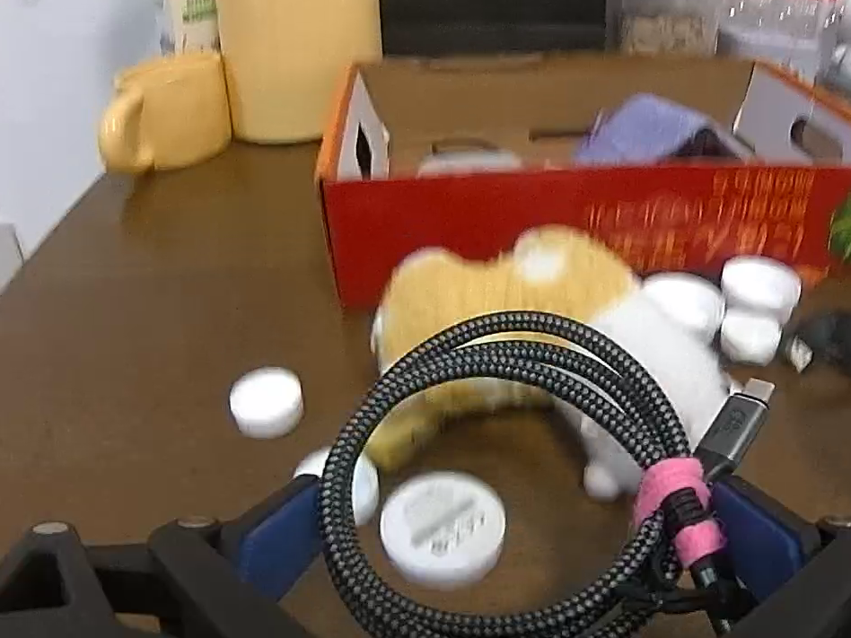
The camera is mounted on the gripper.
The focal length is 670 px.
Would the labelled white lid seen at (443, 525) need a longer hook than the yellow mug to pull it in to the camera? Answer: No.
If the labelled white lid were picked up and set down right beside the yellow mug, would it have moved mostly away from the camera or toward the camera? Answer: Away from the camera.
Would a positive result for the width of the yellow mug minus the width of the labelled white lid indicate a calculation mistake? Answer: No.
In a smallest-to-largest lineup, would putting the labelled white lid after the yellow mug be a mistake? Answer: Yes.
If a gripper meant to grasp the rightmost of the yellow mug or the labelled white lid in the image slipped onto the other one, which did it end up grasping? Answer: The yellow mug.
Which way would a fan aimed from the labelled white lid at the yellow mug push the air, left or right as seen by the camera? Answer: Left.
